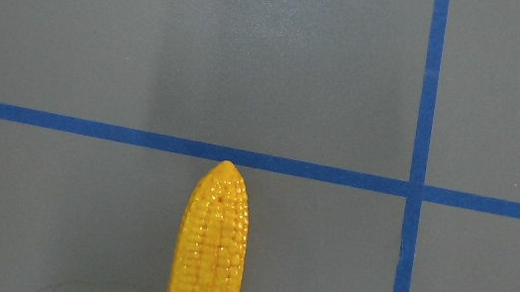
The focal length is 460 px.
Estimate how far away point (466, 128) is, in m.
0.30
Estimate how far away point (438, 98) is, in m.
0.30
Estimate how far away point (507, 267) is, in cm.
28.8
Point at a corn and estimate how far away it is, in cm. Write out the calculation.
Pixel: (204, 286)
Endpoints: (176, 247), (244, 256)
Apparent size = sqrt((244 - 176)^2 + (256 - 247)^2) = 69 px
Real size: about 3.8 cm
Distance from the camera = focal length * real size / apparent size = 460 * 3.8 / 69 = 25.3 cm
